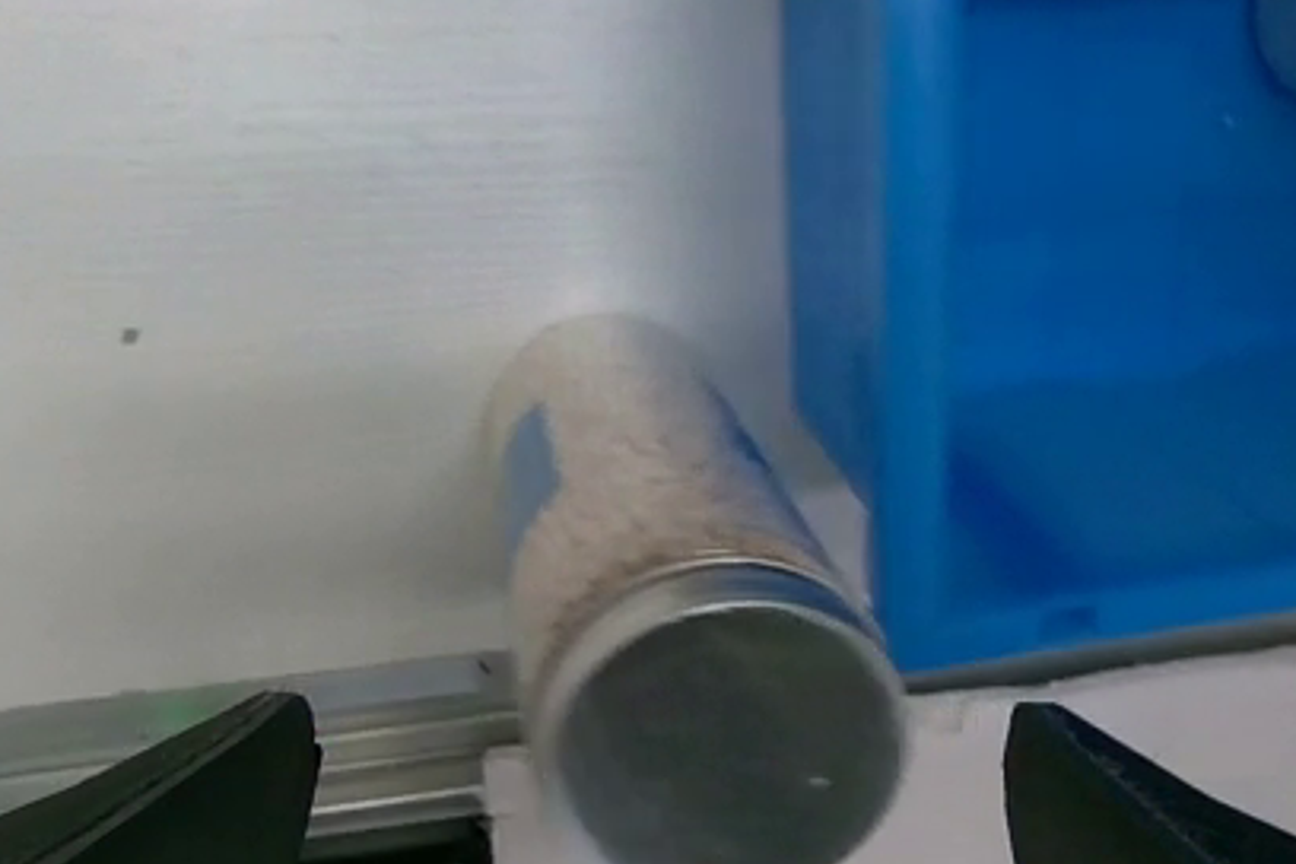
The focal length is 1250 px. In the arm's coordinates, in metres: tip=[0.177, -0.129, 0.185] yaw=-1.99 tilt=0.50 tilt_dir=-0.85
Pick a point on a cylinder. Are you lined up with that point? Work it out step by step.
Cylinder: pixel (703, 671)
Going straight down, the gripper lands at: (593, 565)
Offset right in the image: about 0.013 m
Offset up in the image: about -0.009 m
Image right, in the arm's axes = (cos(yaw), sin(yaw)) = (cos(-1.99), sin(-1.99)) = (-0.407, -0.913)
Image up, in the arm's axes = (-sin(yaw), cos(yaw)) = (0.913, -0.407)
Move = offset right * image right + offset up * image up = 0.013 * (-0.407, -0.913) + (-0.009) * (0.913, -0.407) = (-0.014, -0.008) m
Target = tip + move = (0.177, -0.129) + (-0.014, -0.008) = (0.163, -0.137) m
Distance to move = sqrt((-0.014)^2 + (-0.008)^2) = 0.016 m
Lined up (within 0.02 m)? 0.016 < 0.02, so yes
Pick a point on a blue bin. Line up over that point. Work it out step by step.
Blue bin: pixel (1170, 344)
Going straight down, the gripper lands at: (593, 565)
Offset right in the image: about 0.172 m
Offset up in the image: about -0.003 m
Image right, in the arm's axes = (cos(yaw), sin(yaw)) = (cos(-1.99), sin(-1.99)) = (-0.407, -0.913)
Image up, in the arm's axes = (-sin(yaw), cos(yaw)) = (0.913, -0.407)
Move = offset right * image right + offset up * image up = 0.172 * (-0.407, -0.913) + (-0.003) * (0.913, -0.407) = (-0.073, -0.156) m
Target = tip + move = (0.177, -0.129) + (-0.073, -0.156) = (0.104, -0.285) m
Distance to move = sqrt((-0.073)^2 + (-0.156)^2) = 0.172 m
Already lined up (within 0.02 m)? 0.172 >= 0.02, so no
